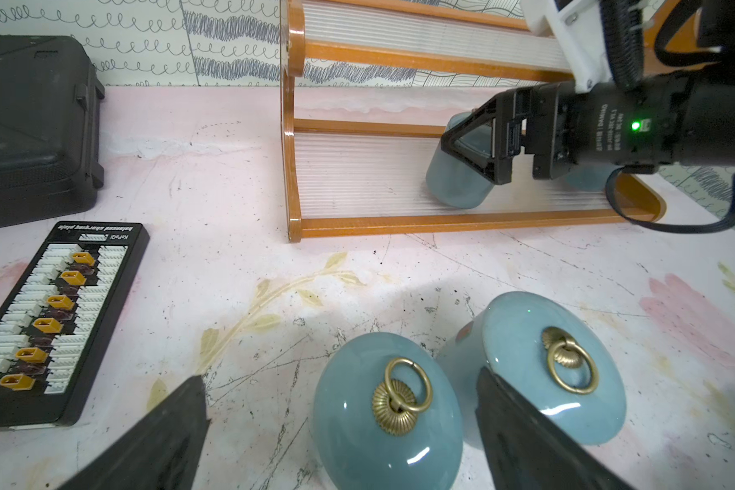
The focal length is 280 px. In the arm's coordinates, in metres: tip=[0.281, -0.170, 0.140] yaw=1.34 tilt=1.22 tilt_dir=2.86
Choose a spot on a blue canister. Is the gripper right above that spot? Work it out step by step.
Blue canister: pixel (386, 428)
Where the gripper would land: (328, 422)
Offset right in the picture: about 0.024 m
Offset up in the picture: about -0.003 m
Picture right, in the arm's axes = (cos(yaw), sin(yaw)) = (cos(1.34), sin(1.34)) = (0.229, 0.973)
Picture up, in the arm's axes = (-sin(yaw), cos(yaw)) = (-0.973, 0.229)
Move = offset right * picture right + offset up * picture up = 0.024 * (0.229, 0.973) + (-0.003) * (-0.973, 0.229) = (0.008, 0.023) m
Target = tip + move = (0.281, -0.170) + (0.008, 0.023) = (0.289, -0.147) m
Length of the move = sqrt(0.008^2 + 0.023^2) = 0.024 m
Lined up (within 0.02 m)? 0.024 >= 0.02, so no
